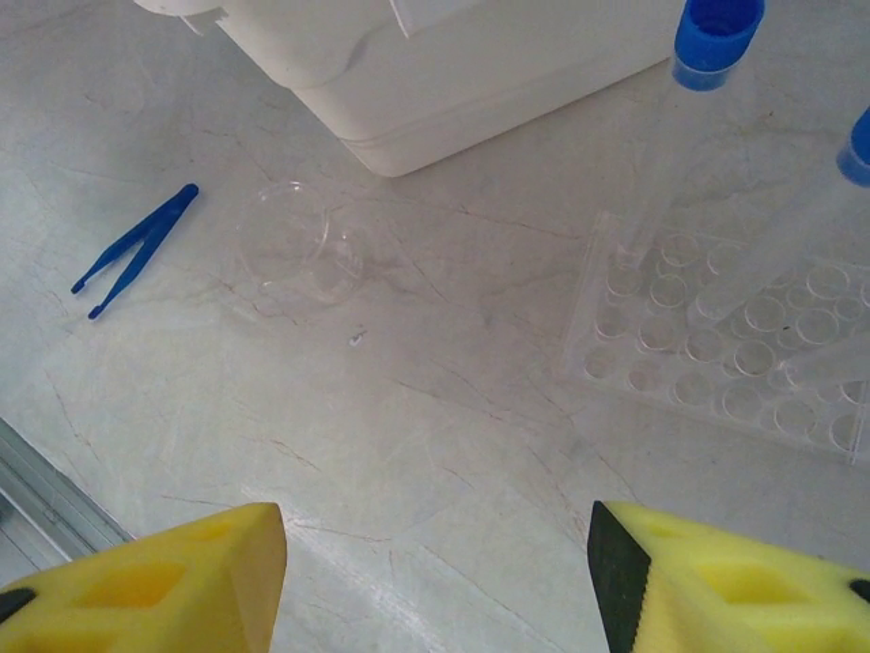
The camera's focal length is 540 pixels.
Suppose a sound pulse were emitted from the camera. Which would it hit sooner, the blue tweezers at pixel (155, 227) or the blue cap at pixel (717, 27)?
the blue cap
If this image were projected onto a see-through screen, is the blue tweezers at pixel (155, 227) on the right or left for viewers on the projector's side?
left
Does a tool sliding straight from the blue cap at pixel (717, 27) to the blue tweezers at pixel (155, 227) move toward the image's left edge?
yes
Using a depth slice that isolates whichever of the blue cap at pixel (717, 27) and the blue tweezers at pixel (155, 227) is nearer, would the slice exclude the blue tweezers at pixel (155, 227)?
yes
Which way should the gripper move sideways to back away from the blue cap at pixel (717, 27), left or right, from the camera's view?
left
